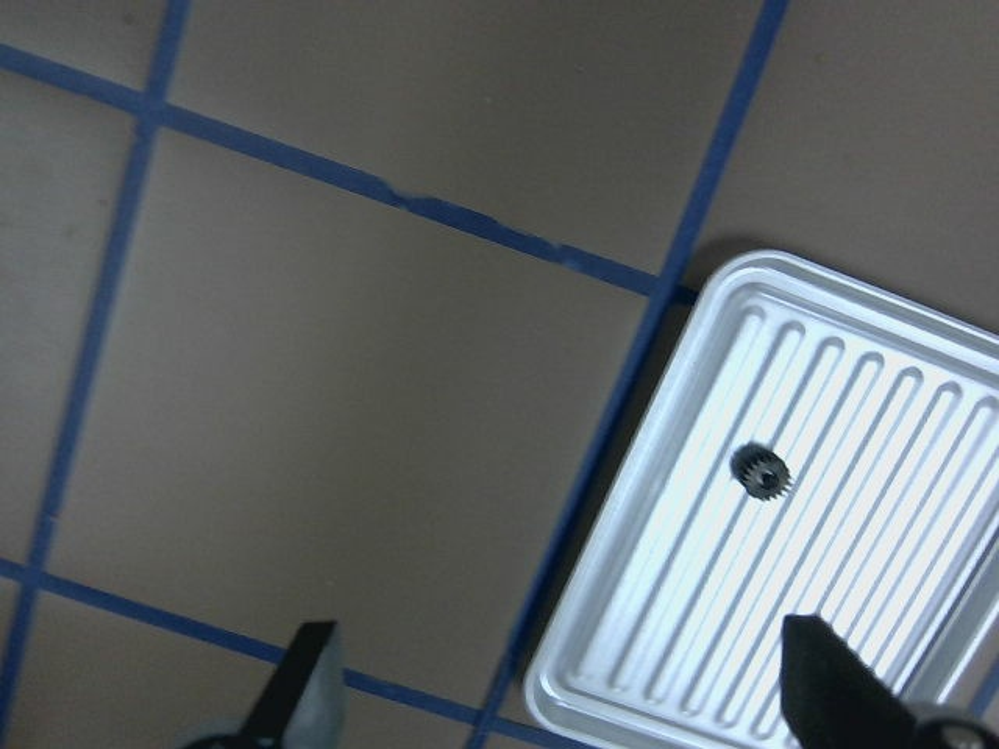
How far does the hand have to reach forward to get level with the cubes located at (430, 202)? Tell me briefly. I can't find the cubes in this picture.
